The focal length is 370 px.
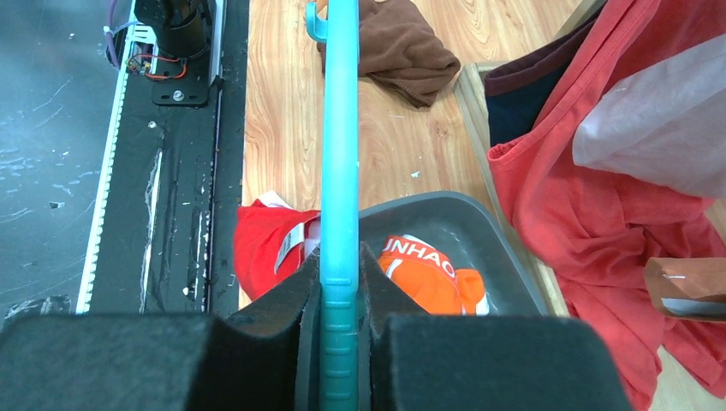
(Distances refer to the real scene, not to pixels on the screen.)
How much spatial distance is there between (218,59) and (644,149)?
51.7cm

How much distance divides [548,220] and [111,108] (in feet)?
1.831

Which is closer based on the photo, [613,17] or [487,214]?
[613,17]

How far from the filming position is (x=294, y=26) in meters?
0.569

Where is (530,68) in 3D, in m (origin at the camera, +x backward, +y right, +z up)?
(-0.311, 0.145, 0.115)

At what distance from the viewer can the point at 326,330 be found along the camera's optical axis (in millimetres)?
99

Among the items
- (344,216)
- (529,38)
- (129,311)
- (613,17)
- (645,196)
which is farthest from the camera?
(529,38)

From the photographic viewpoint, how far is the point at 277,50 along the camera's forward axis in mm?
547

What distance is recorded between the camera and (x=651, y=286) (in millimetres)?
255

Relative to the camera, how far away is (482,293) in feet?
1.374

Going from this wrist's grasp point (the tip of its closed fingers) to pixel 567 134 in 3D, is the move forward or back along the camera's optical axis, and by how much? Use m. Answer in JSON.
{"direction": "forward", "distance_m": 0.159}

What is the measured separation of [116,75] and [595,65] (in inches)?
21.87

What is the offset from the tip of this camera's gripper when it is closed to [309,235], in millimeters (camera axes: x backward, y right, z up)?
(-136, -33, -5)

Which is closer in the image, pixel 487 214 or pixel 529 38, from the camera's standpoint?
pixel 487 214

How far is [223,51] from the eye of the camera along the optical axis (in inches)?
21.37

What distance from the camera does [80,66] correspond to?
1.611 ft

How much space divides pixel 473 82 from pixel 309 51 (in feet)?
0.807

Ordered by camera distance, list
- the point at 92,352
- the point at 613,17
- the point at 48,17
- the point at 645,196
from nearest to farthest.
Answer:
the point at 92,352
the point at 613,17
the point at 645,196
the point at 48,17

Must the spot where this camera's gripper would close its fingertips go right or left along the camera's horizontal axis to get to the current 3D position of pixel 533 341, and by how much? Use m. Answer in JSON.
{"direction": "right", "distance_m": 0.022}

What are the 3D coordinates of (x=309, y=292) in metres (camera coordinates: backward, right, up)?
(-0.094, -0.013, -0.023)

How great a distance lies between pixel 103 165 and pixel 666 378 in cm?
72.3

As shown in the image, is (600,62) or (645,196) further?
(645,196)

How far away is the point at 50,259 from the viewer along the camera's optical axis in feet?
1.309

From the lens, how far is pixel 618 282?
16.77 inches

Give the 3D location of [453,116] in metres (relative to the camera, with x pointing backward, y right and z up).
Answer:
(-0.544, 0.139, 0.129)

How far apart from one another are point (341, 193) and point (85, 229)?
438 mm

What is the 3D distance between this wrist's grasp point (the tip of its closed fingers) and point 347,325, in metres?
0.052
